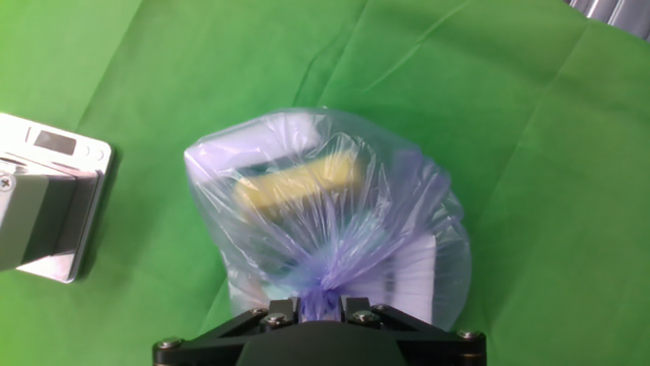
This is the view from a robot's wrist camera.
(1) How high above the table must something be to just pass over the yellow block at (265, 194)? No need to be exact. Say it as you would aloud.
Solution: eleven centimetres
